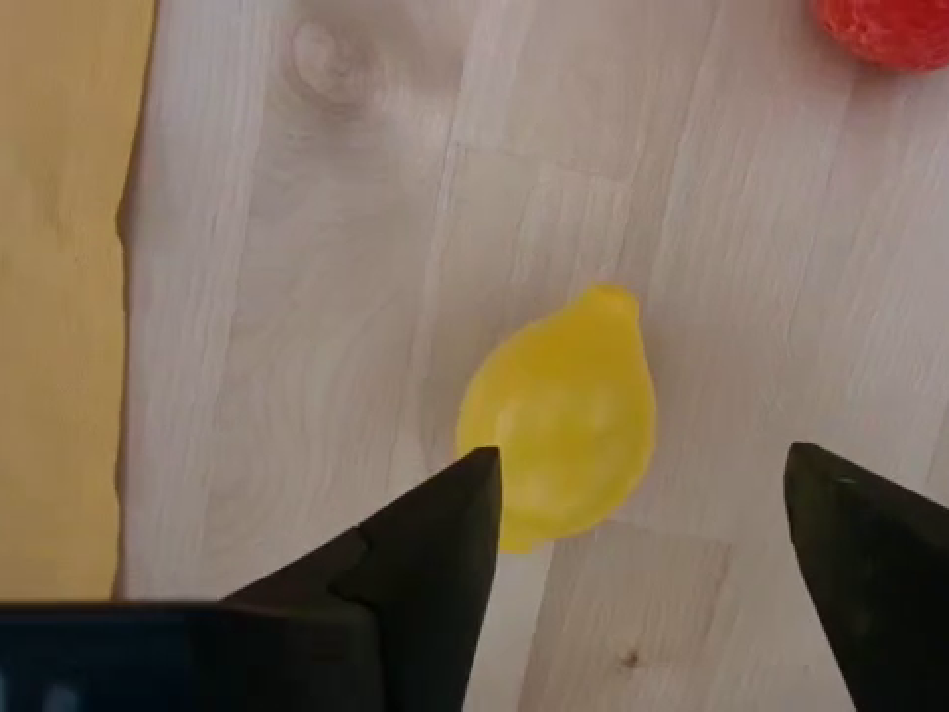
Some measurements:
Q: By how much should the gripper move forward to bring its tips level with the red toy tomato?
A: 0.052 metres
Q: How far does the yellow toy lemon sit from the gripper fingertips?
A: 0.031 metres
Q: My hand camera: how far up or down to the red toy tomato from my aim?
A: up 0.074 metres
Q: Is the red toy tomato on the left or right of the gripper as seen in the photo?
A: right
